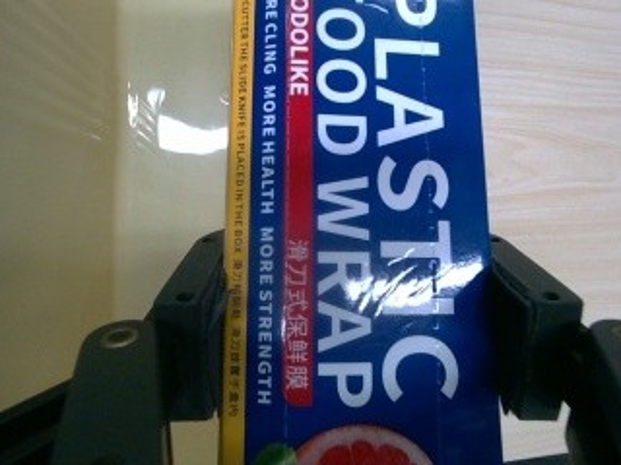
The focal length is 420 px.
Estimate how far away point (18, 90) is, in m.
0.157
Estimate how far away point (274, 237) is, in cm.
8.5
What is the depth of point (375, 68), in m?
0.093
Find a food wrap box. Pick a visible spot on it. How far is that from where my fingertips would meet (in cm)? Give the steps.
Where the fingertips would meet: pixel (340, 260), depth ≈ 11.4 cm
Food wrap box: pixel (358, 372), depth ≈ 8.1 cm
Ahead = object depth - fingertip depth = 8.1 - 11.4 = -3.3 cm
Right of the fingertips ≈ 0.1 cm
Down from the fingertips ≈ 2.0 cm
Straight-line distance = √(ahead² + right² + down²) = √((-3.3)² + 0.1² + 2.0²) = 3.9 cm
